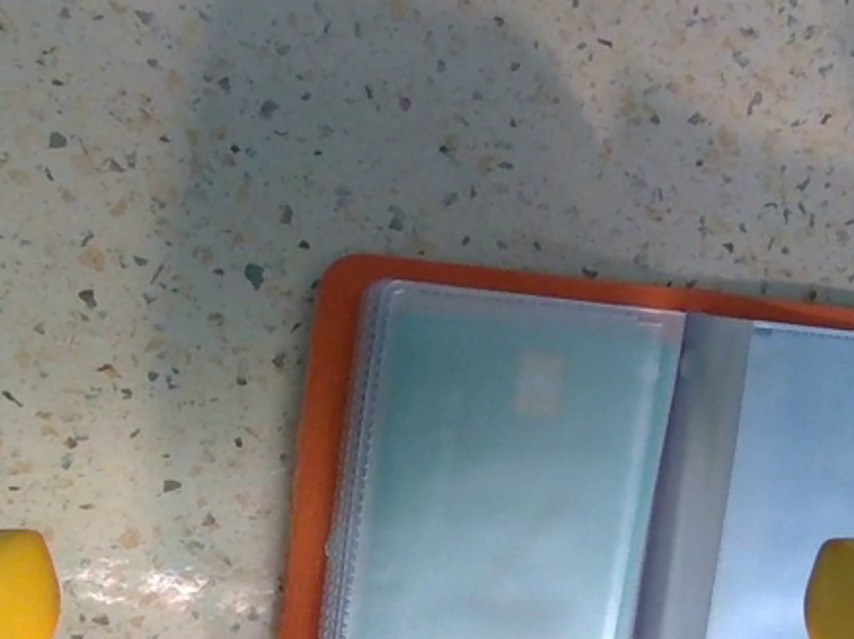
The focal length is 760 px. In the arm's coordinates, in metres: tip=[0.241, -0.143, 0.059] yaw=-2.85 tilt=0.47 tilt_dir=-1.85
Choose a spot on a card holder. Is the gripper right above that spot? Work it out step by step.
Card holder: at (503, 446)
Spot straight below the gripper: (370, 481)
Gap right in the picture ≈ 0.024 m
Gap up in the picture ≈ 0.005 m
Picture right, in the arm's axes = (cos(yaw), sin(yaw)) = (cos(-2.85), sin(-2.85)) = (-0.958, -0.287)
Picture up, in the arm's axes = (-sin(yaw), cos(yaw)) = (0.287, -0.958)
Move = gap right × picture right + gap up × picture up = 0.024 × (-0.958, -0.287) + 0.005 × (0.287, -0.958) = (-0.022, -0.012) m
Target = tip + move = (0.241, -0.143) + (-0.022, -0.012) = (0.219, -0.155) m
Distance to move = √((-0.022)² + (-0.012)²) = 0.025 m
Lined up (within 0.02 m)? 0.025 ≥ 0.02, so no
